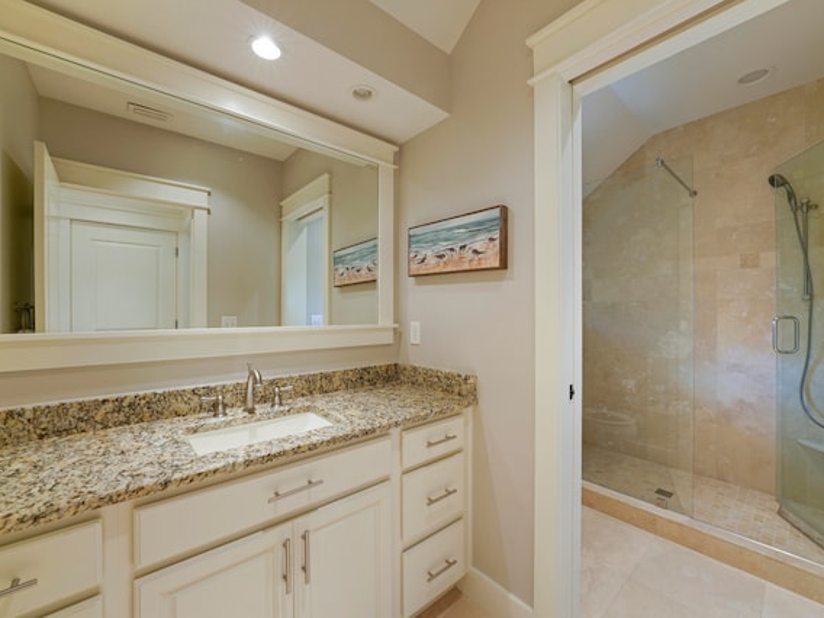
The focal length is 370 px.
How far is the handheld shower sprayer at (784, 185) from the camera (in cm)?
226.4
